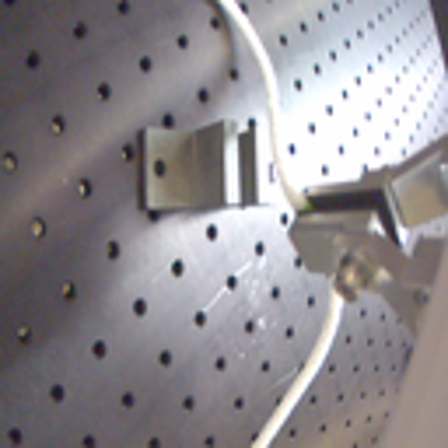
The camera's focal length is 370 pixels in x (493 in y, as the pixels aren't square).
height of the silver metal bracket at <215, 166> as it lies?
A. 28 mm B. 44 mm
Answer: A
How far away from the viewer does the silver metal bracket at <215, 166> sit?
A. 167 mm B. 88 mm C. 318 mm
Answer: A
